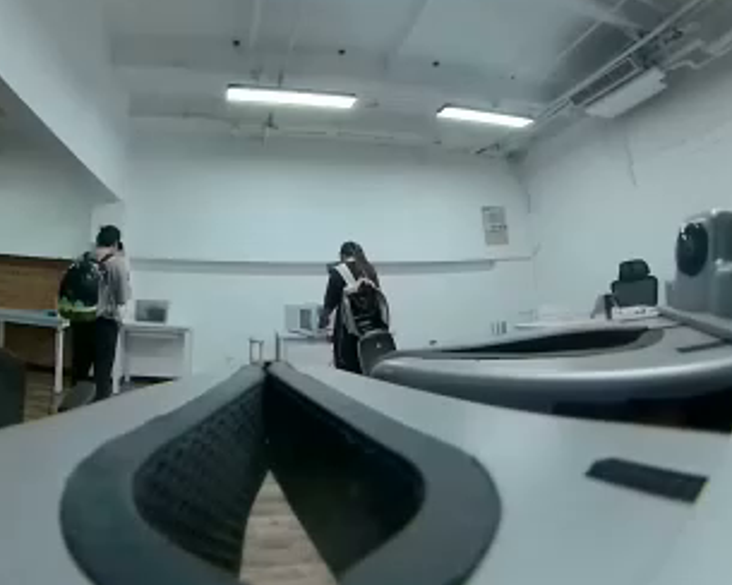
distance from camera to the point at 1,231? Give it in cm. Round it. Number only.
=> 254
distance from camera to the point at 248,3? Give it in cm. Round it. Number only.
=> 192
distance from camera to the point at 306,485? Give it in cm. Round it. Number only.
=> 10
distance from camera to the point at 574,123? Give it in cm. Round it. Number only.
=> 399
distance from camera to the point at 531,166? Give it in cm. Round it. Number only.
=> 472
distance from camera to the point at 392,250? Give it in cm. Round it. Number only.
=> 420
